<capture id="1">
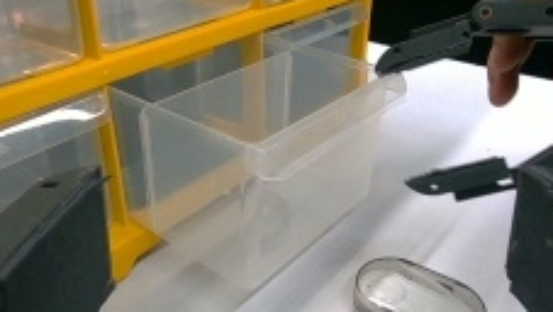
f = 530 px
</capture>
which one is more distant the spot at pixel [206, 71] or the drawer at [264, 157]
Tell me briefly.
The spot at pixel [206, 71] is the farther one.

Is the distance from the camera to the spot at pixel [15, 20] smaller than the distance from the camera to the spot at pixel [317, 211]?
Yes.

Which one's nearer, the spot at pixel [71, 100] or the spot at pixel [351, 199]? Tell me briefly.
I'd say the spot at pixel [71, 100].

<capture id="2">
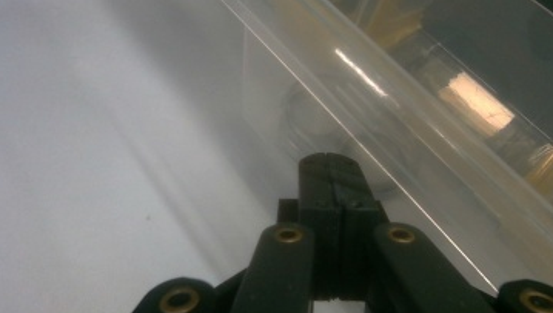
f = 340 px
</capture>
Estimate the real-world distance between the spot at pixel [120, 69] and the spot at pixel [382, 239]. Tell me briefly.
I get 172mm.

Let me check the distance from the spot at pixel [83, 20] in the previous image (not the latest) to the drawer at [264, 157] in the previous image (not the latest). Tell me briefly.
108mm or so.

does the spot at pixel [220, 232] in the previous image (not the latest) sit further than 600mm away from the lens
No.

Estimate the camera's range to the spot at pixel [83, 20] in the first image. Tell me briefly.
I'd estimate 238mm.

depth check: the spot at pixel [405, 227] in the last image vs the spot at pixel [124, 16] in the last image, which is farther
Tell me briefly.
The spot at pixel [124, 16] in the last image is deeper.

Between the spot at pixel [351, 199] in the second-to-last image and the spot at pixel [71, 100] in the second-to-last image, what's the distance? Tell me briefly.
About 164mm apart.

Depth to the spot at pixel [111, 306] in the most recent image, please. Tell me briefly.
About 129mm from the camera.

